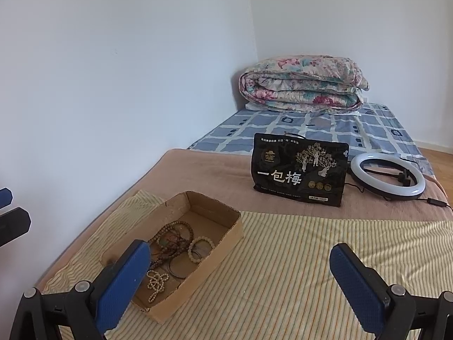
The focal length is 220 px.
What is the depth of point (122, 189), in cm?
63.1
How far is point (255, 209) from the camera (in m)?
0.511
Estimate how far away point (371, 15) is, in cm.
99.2
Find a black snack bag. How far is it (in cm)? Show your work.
Pixel: (293, 168)
Opposite edges: (294, 199), (302, 138)
Apparent span = √((302 − 294)² + (199 − 138)²) = 62 px
Actual span ≈ 14.9 cm
Distance from the camera = focal length × actual span ÷ apparent span = 220 × 14.9 ÷ 62 = 52.9 cm
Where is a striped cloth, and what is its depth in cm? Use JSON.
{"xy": [270, 321], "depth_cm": 28.0}
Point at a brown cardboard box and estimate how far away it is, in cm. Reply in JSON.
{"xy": [211, 219], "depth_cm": 48.2}
